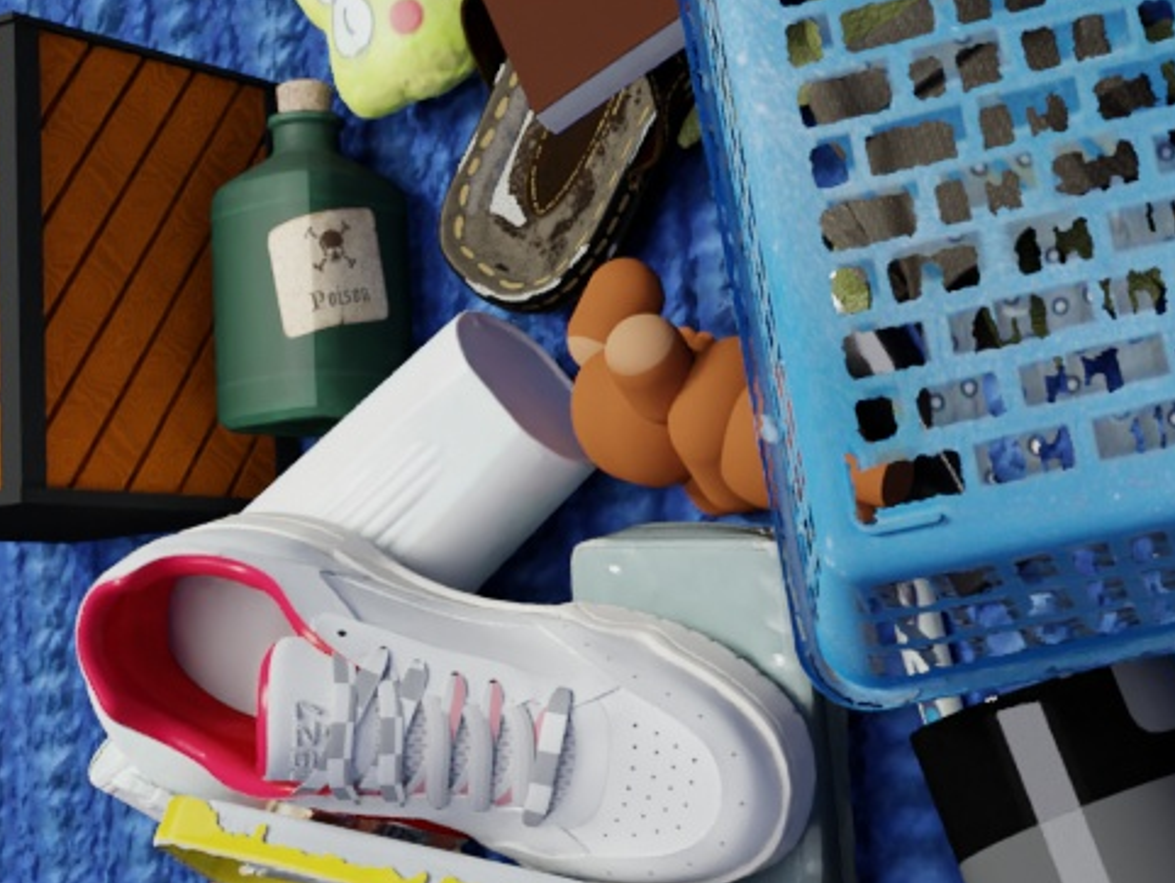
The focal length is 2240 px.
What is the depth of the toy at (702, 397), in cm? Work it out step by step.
Edge pixels: (595, 271), (898, 501)
True size across the view ≈ 12.3 cm
Size in pixels = sqrt((898 - 595)^2 + (501 - 271)^2) = 380 px
Depth = focal length * true size / size in pixels = 2240 * 12.3 / 380 = 72.5 cm
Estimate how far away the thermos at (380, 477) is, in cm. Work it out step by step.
Edge pixels: (97, 788), (557, 367)
True size across the view ≈ 22.4 cm
Size in pixels = sqrt((557 - 97)^2 + (788 - 367)^2) = 624 px
Depth = focal length * true size / size in pixels = 2240 * 22.4 / 624 = 80.4 cm
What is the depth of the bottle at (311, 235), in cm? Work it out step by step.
Edge pixels: (306, 79), (315, 436)
True size across the view ≈ 13.4 cm
Size in pixels = sqrt((315 - 306)^2 + (436 - 79)^2) = 357 px
Depth = focal length * true size / size in pixels = 2240 * 13.4 / 357 = 84.1 cm
